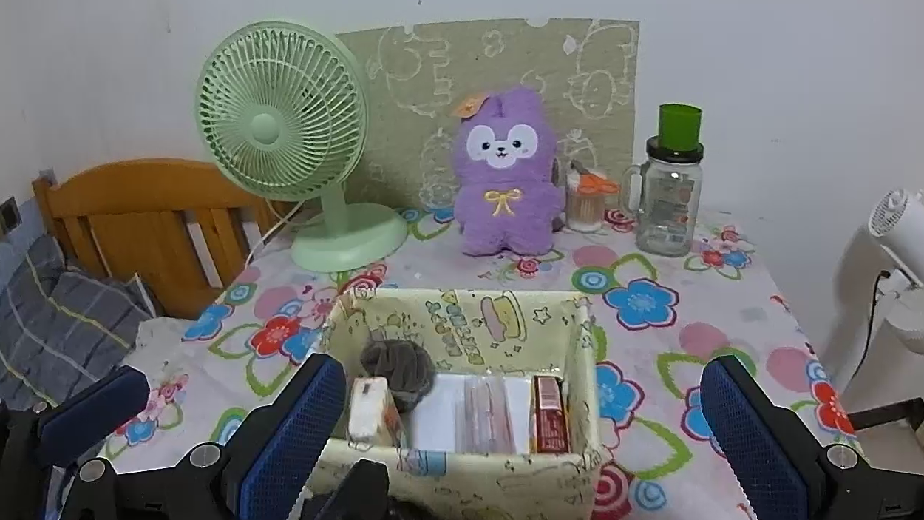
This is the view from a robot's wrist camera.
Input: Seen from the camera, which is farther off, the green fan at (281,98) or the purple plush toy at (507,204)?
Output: That would be the purple plush toy.
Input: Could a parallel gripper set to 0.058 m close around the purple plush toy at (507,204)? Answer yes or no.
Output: no
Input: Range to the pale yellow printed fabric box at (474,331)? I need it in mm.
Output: Its depth is about 361 mm.
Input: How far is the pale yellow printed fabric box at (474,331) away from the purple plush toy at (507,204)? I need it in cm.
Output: I'd say 22.9 cm.
